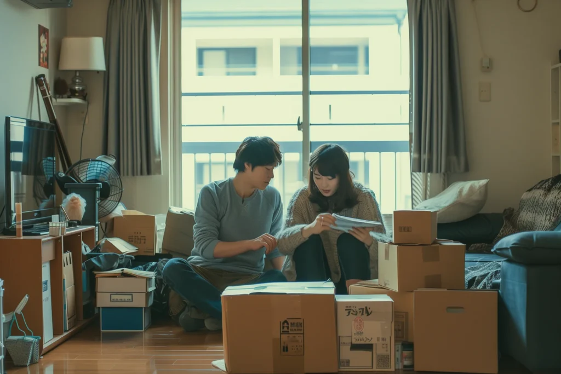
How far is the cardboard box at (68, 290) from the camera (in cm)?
282.0
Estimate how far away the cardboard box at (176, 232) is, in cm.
349.0
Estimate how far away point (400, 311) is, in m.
2.254
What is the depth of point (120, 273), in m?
2.893
